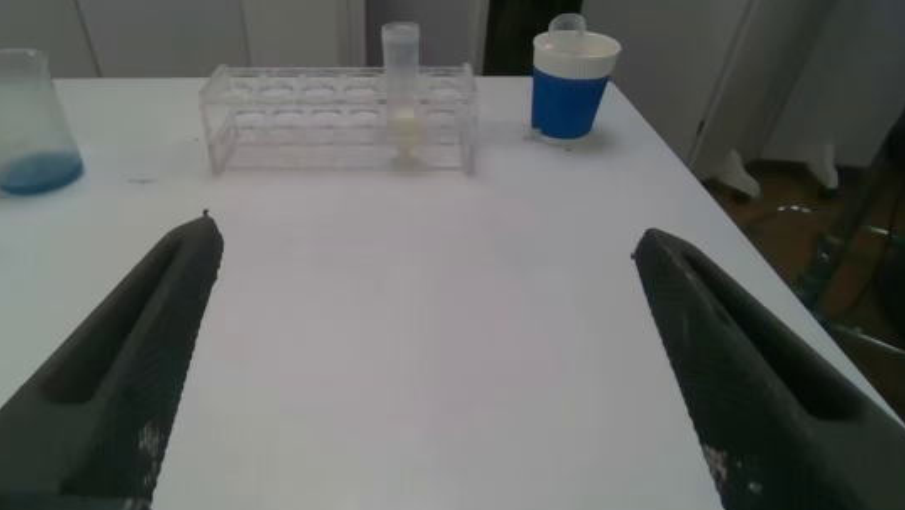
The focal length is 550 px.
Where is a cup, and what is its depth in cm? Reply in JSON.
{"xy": [576, 54], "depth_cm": 50.1}
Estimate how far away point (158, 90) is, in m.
0.662
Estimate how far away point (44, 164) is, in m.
0.465
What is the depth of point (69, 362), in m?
0.081
